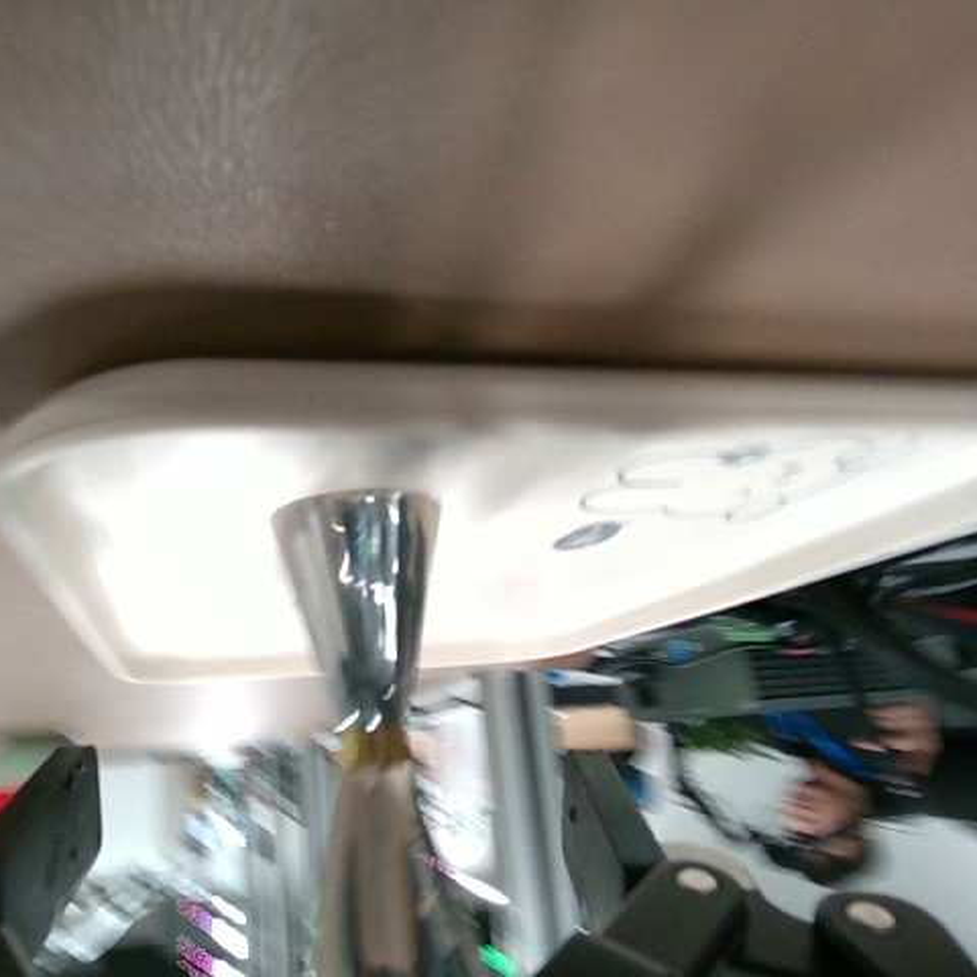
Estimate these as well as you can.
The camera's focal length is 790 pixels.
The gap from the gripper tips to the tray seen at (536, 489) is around 0.08 meters.
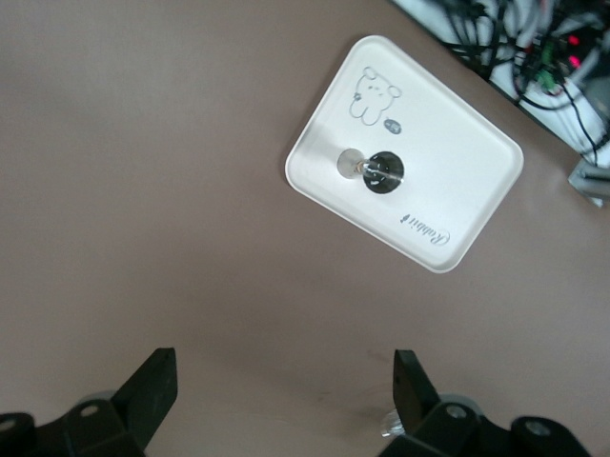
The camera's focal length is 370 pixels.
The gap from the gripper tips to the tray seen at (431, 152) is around 0.44 meters.
